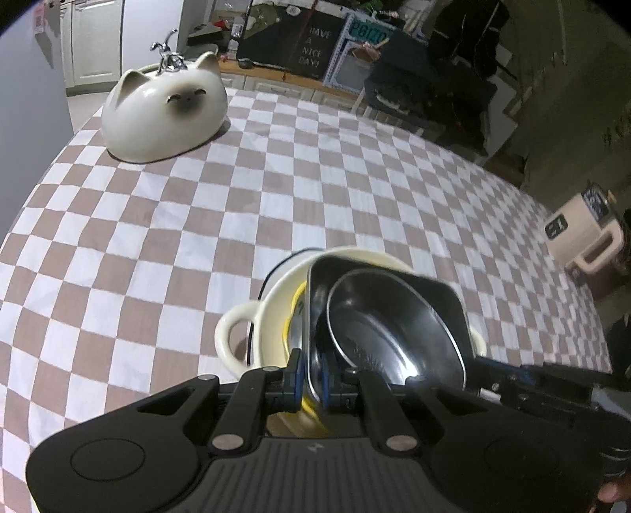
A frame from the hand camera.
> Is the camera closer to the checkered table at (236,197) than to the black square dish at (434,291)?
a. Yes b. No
b
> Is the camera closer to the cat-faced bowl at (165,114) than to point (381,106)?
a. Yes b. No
a
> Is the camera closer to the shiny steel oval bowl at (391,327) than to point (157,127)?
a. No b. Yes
b
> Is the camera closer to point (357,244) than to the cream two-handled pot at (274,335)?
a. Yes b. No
b
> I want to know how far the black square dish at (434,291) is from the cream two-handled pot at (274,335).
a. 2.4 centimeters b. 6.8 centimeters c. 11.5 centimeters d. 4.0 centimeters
c
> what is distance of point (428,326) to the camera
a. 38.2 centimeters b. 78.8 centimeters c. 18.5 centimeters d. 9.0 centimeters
c
